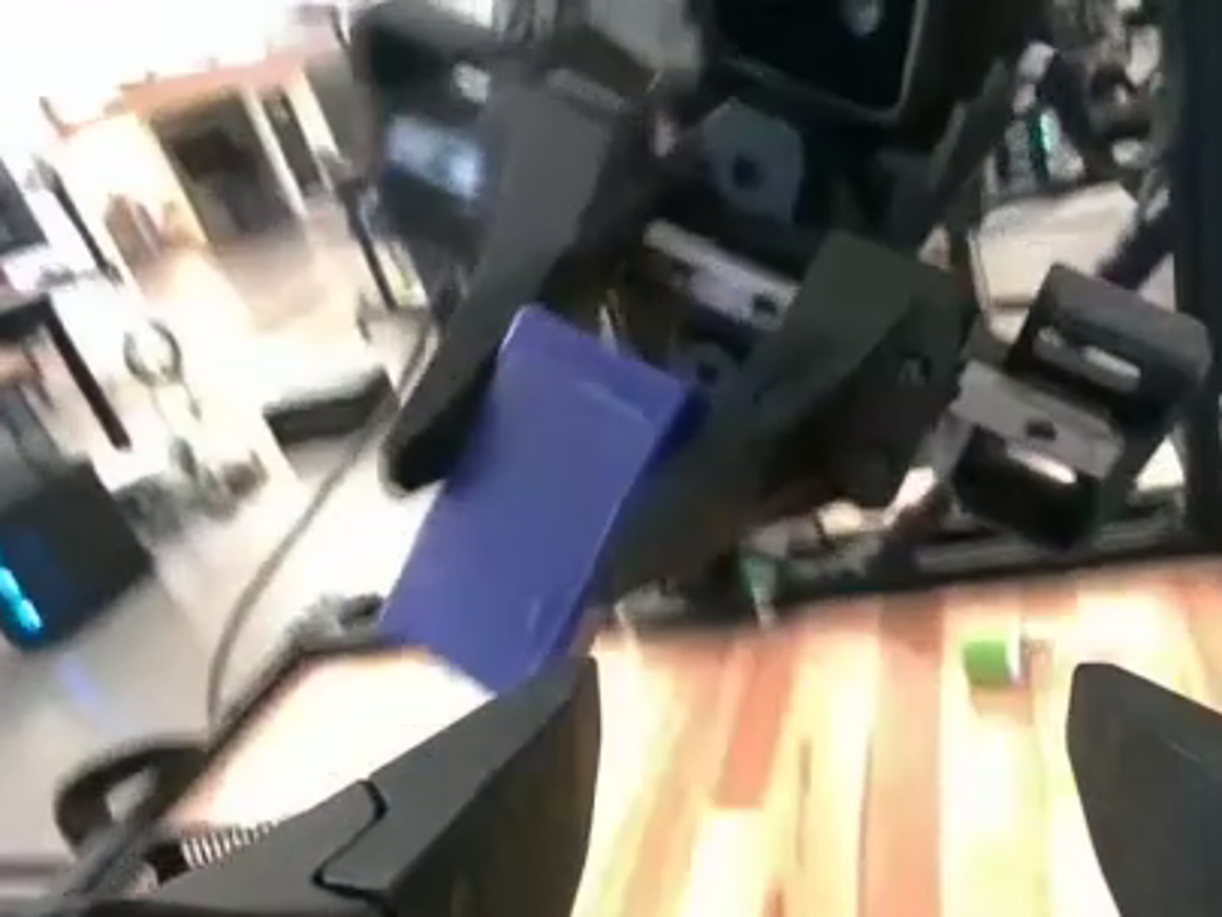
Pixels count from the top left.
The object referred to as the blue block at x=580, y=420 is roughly six centimetres long.
